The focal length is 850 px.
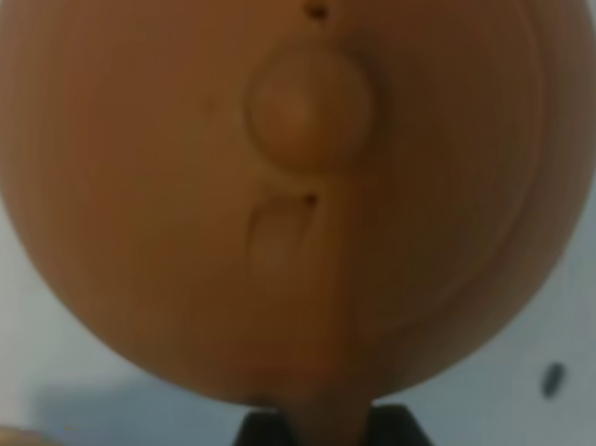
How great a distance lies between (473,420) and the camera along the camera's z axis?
0.207m

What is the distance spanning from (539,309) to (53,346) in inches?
4.47

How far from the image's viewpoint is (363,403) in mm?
116

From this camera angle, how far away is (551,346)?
211 millimetres

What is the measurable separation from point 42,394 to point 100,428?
1.4 centimetres

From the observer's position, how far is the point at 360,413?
114 mm

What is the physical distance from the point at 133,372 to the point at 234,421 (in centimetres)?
2.6

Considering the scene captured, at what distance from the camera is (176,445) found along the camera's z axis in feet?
0.614

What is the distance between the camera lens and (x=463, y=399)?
20.6cm

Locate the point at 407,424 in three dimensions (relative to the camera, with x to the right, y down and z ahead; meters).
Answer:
(0.014, 0.026, 0.110)

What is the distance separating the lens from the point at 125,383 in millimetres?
182

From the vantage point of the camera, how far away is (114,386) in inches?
7.14

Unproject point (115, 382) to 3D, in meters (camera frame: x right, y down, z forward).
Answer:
(-0.039, 0.034, 0.181)

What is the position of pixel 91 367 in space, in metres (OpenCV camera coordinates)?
(-0.043, 0.030, 0.179)

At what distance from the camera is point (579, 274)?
0.210 m

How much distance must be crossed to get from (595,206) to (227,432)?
10.3 cm
